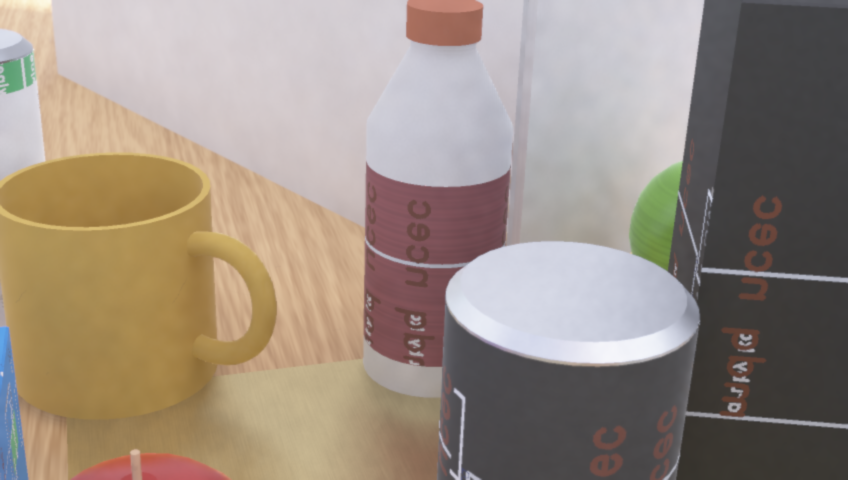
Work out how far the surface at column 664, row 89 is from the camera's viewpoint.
601mm
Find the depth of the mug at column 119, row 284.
434mm
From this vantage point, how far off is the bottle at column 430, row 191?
442mm
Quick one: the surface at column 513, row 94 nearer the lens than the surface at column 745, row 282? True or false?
false
